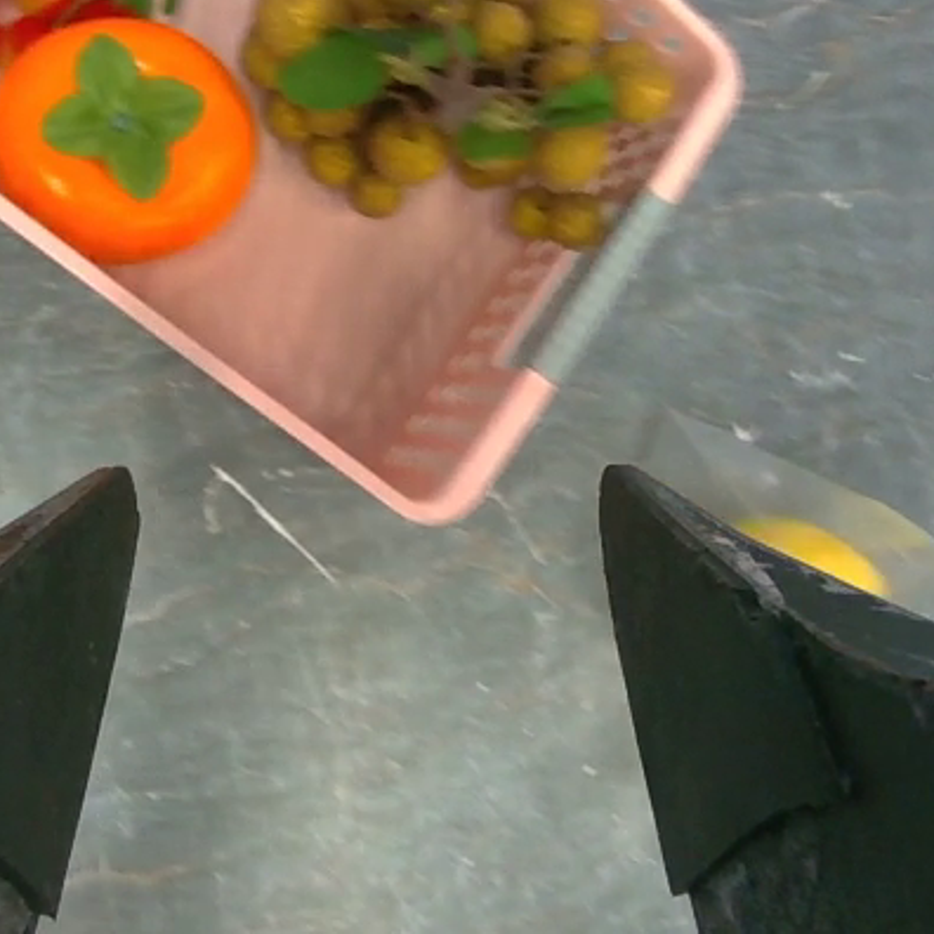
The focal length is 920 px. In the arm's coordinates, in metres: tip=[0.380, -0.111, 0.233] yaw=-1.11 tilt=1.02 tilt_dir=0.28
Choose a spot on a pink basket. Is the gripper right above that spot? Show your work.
Pink basket: at (406, 343)
Going straight down, the gripper lands at: (209, 478)
Error right in the image ≈ 0.079 m
Error up in the image ≈ 0.055 m
Image right, in the arm's axes = (cos(yaw), sin(yaw)) = (cos(-1.11), sin(-1.11)) = (0.445, -0.896)
Image up, in the arm's axes = (-sin(yaw), cos(yaw)) = (0.896, 0.445)
Move = error right * image right + error up * image up = 0.079 * (0.445, -0.896) + 0.055 * (0.896, 0.445) = (0.084, -0.046) m
Target = tip + move = (0.380, -0.111) + (0.084, -0.046) = (0.464, -0.157) m
Length of the move = sqrt(0.084^2 + (-0.046)^2) = 0.096 m
Lined up (within 0.02 m)? 0.096 >= 0.02, so no
